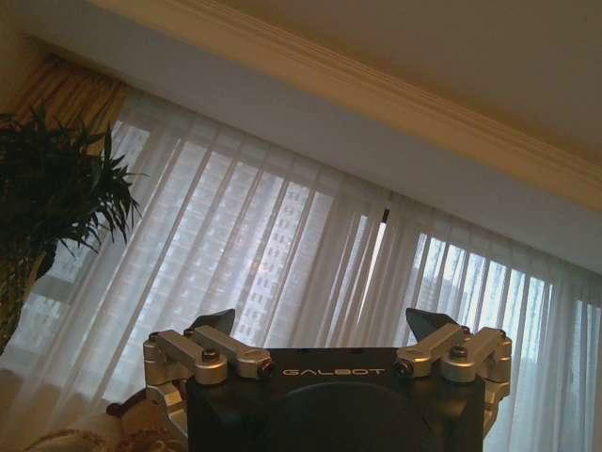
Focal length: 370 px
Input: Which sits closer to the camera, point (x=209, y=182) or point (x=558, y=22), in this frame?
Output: point (x=558, y=22)
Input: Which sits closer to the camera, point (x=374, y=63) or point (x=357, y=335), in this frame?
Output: point (x=374, y=63)
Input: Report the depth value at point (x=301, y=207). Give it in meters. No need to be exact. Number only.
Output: 2.6
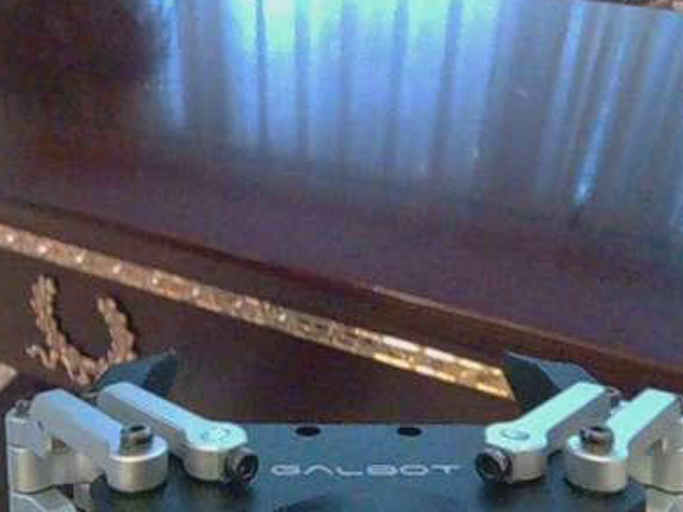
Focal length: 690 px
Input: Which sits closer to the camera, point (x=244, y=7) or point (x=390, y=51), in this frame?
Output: point (x=390, y=51)
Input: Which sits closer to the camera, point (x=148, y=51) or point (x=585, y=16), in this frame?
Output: point (x=148, y=51)
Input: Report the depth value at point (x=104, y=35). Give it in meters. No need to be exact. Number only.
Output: 0.5
